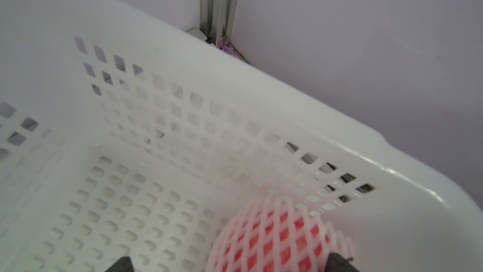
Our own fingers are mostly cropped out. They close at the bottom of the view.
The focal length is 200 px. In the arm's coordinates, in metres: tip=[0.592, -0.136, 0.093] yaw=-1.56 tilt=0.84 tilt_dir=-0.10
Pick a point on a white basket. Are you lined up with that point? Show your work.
White basket: pixel (284, 123)
Where the gripper would land, going straight down: (225, 262)
Gap right in the image ≈ 0.022 m
Gap up in the image ≈ 0.056 m
Image right, in the arm's axes = (cos(yaw), sin(yaw)) = (cos(-1.56), sin(-1.56)) = (0.011, -1.000)
Image up, in the arm's axes = (-sin(yaw), cos(yaw)) = (1.000, 0.011)
Move = gap right × image right + gap up × image up = 0.022 × (0.011, -1.000) + 0.056 × (1.000, 0.011) = (0.056, -0.021) m
Target = tip + move = (0.592, -0.136) + (0.056, -0.021) = (0.648, -0.157) m
Distance to move = √(0.056² + (-0.021)²) = 0.060 m
Lined up (within 0.02 m)? 0.060 ≥ 0.02, so no
